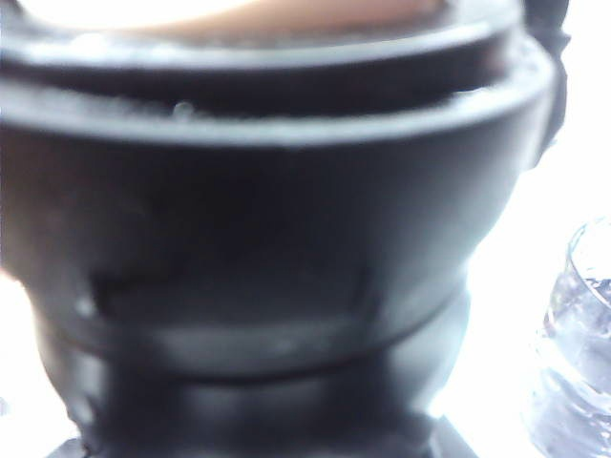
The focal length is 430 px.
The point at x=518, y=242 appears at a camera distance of 333 millimetres.
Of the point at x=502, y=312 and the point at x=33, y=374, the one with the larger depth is the point at x=502, y=312.
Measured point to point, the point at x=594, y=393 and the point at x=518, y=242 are 186 millimetres apart.
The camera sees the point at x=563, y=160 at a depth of 426 millimetres.
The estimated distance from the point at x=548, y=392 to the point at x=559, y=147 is 327 millimetres.
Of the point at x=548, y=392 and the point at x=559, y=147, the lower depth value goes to the point at x=548, y=392.
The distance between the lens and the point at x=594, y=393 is 162 millimetres.
